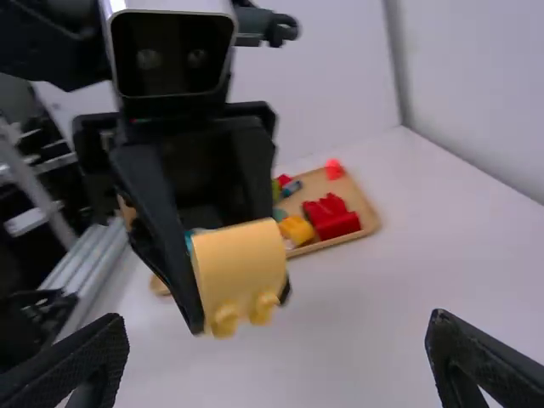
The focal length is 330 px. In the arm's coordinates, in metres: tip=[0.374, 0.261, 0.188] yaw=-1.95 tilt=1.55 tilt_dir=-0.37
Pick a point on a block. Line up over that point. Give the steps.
Block: at (240, 267)
Spot straight below the gripper: below the image
Offset right in the image ≈ -0.012 m
Offset up in the image ≈ 0.028 m
Image right, in the arm's axes = (cos(yaw), sin(yaw)) = (cos(-1.95), sin(-1.95)) = (-0.370, -0.929)
Image up, in the arm's axes = (-sin(yaw), cos(yaw)) = (0.929, -0.370)
Move = offset right × image right + offset up × image up = -0.012 × (-0.370, -0.929) + 0.028 × (0.929, -0.370) = (0.030, 0.001) m
Target = tip + move = (0.374, 0.261) + (0.030, 0.001) = (0.404, 0.262) m
Length of the move = √(0.030² + 0.001²) = 0.030 m
Lined up before the move (within 0.02 m)? 0.030 ≥ 0.02, so no
